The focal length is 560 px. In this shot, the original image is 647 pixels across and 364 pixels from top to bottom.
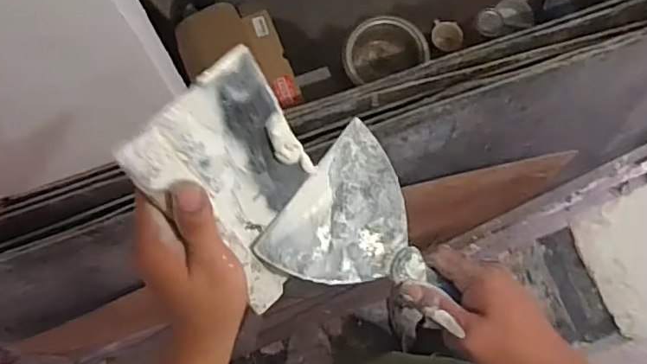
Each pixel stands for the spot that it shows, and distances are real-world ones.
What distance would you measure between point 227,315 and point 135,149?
138 mm

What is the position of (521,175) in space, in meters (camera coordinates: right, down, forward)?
(0.705, -0.022, 2.032)

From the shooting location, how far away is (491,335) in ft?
1.463

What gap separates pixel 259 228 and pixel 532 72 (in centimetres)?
120.6

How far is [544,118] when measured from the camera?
5.708 feet

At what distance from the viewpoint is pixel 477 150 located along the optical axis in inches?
69.72

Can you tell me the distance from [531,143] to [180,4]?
1192mm

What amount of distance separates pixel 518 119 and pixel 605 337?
0.645 m

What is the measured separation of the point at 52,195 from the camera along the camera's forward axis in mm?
1254

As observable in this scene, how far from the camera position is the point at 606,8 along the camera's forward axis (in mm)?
1427

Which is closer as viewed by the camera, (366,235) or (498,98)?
(366,235)

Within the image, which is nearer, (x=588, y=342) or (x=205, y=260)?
(x=205, y=260)

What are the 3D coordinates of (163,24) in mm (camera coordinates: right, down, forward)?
(-465, -458, 1620)

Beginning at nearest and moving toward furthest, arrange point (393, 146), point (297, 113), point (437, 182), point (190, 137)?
point (190, 137), point (297, 113), point (393, 146), point (437, 182)

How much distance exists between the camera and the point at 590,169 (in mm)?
2131

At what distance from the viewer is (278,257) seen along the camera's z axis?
44.4 centimetres

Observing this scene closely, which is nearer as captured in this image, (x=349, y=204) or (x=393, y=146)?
(x=349, y=204)

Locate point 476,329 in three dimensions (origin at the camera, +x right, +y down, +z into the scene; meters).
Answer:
(0.119, 0.115, 0.443)

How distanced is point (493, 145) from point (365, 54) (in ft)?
1.663

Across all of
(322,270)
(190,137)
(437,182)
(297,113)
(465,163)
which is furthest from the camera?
(437,182)

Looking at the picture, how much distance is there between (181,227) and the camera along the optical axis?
0.376 meters

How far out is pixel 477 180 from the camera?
208.3 centimetres

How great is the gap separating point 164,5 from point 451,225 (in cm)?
133.5
